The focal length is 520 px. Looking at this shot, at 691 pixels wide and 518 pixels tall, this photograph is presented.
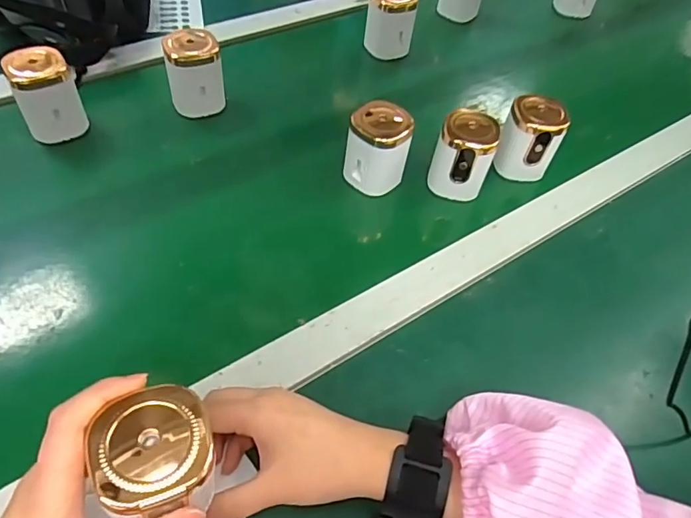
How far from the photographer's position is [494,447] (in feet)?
0.99

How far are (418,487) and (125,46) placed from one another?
0.60 m

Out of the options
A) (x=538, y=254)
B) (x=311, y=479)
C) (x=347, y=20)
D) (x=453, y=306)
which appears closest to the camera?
(x=311, y=479)

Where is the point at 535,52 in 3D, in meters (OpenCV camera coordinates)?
(0.271, -0.294, 0.741)

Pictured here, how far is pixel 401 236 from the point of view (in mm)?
582

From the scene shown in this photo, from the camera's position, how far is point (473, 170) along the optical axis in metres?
0.50

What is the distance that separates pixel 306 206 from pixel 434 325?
22.7cm

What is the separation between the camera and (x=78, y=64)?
0.59 m

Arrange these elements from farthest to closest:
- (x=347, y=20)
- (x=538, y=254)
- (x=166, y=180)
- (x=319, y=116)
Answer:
(x=347, y=20)
(x=319, y=116)
(x=166, y=180)
(x=538, y=254)

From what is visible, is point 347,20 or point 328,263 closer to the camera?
point 328,263

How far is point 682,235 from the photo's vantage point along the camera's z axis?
527 mm

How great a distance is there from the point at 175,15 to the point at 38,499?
63.9cm

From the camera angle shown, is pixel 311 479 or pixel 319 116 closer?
pixel 311 479

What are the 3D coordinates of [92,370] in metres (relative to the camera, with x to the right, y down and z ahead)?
(-0.236, 0.104, 0.483)

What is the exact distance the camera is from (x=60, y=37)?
580 mm

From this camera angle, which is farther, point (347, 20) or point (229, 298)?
point (347, 20)

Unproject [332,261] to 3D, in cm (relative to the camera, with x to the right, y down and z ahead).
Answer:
(-1.5, 0.3, 59.0)

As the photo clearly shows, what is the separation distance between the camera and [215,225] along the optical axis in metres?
0.56

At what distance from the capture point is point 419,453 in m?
0.30

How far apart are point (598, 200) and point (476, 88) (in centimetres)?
22.2

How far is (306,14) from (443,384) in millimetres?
550

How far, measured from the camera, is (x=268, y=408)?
1.042 feet

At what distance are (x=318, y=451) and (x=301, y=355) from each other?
105 millimetres
